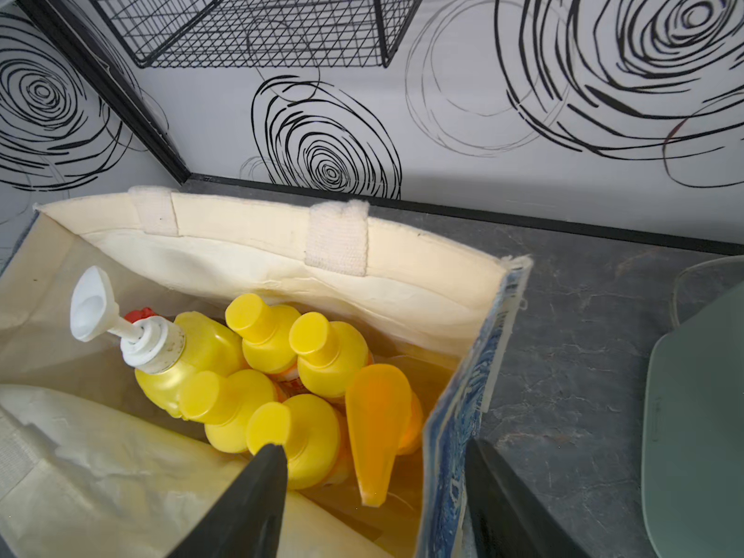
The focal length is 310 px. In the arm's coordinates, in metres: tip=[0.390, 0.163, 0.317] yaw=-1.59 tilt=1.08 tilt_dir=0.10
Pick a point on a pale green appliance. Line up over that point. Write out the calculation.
Pale green appliance: at (733, 410)
Spot straight below the gripper: (398, 470)
Error right in the picture ≈ 0.221 m
Error up in the picture ≈ 0.043 m
Picture right, in the arm's axes = (cos(yaw), sin(yaw)) = (cos(-1.59), sin(-1.59)) = (-0.019, -1.000)
Picture up, in the arm's axes = (-sin(yaw), cos(yaw)) = (1.000, -0.019)
Move = error right × picture right + error up × picture up = 0.221 × (-0.019, -1.000) + 0.043 × (1.000, -0.019) = (0.039, -0.222) m
New position = tip + move = (0.390, 0.163) + (0.039, -0.222) = (0.429, -0.059) m
Length of the move = √(0.039² + (-0.222)²) = 0.225 m
Lined up already (within 0.02 m)? 0.225 ≥ 0.02, so no
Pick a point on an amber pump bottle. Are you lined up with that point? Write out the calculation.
Amber pump bottle: at (377, 419)
Spot straight below the gripper: (398, 470)
Error right in the picture ≈ -0.008 m
Error up in the picture ≈ 0.018 m
Picture right, in the arm's axes = (cos(yaw), sin(yaw)) = (cos(-1.59), sin(-1.59)) = (-0.019, -1.000)
Picture up, in the arm's axes = (-sin(yaw), cos(yaw)) = (1.000, -0.019)
Move = error right × picture right + error up × picture up = -0.008 × (-0.019, -1.000) + 0.018 × (1.000, -0.019) = (0.018, 0.008) m
New position = tip + move = (0.390, 0.163) + (0.018, 0.008) = (0.408, 0.171) m
Length of the move = √(0.018² + 0.008²) = 0.01970 m
Lined up (within 0.02 m)? 0.01970 < 0.02, so yes
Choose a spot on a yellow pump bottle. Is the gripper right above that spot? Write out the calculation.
Yellow pump bottle: at (198, 347)
Spot straight below the gripper: (398, 470)
Error right in the picture ≈ -0.156 m
Error up in the picture ≈ 0.078 m
Picture right, in the arm's axes = (cos(yaw), sin(yaw)) = (cos(-1.59), sin(-1.59)) = (-0.019, -1.000)
Picture up, in the arm's axes = (-sin(yaw), cos(yaw)) = (1.000, -0.019)
Move = error right × picture right + error up × picture up = -0.156 × (-0.019, -1.000) + 0.078 × (1.000, -0.019) = (0.081, 0.155) m
New position = tip + move = (0.390, 0.163) + (0.081, 0.155) = (0.471, 0.318) m
Length of the move = √(0.081² + 0.155²) = 0.175 m
Lined up (within 0.02 m)? 0.175 ≥ 0.02, so no
